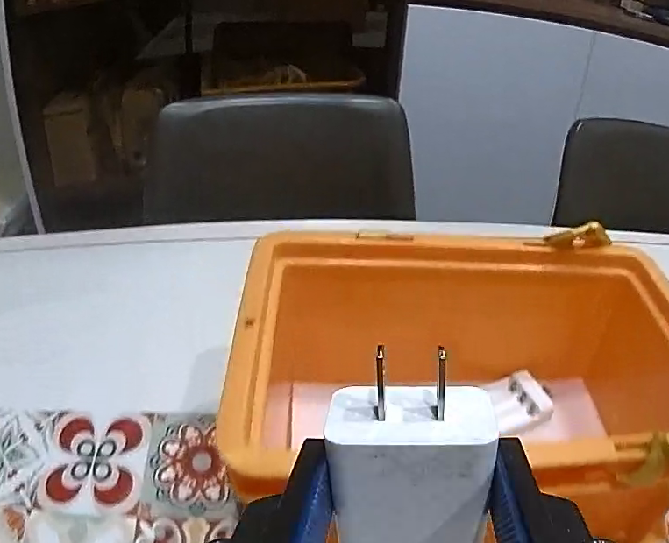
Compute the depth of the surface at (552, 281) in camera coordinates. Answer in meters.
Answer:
0.378 m
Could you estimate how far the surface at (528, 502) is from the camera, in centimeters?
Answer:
8.4 cm
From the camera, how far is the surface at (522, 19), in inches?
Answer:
36.9 in
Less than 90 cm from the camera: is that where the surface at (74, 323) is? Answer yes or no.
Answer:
Yes
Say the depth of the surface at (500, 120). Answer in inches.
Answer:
41.6 in
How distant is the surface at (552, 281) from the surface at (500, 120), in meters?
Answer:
0.772 m
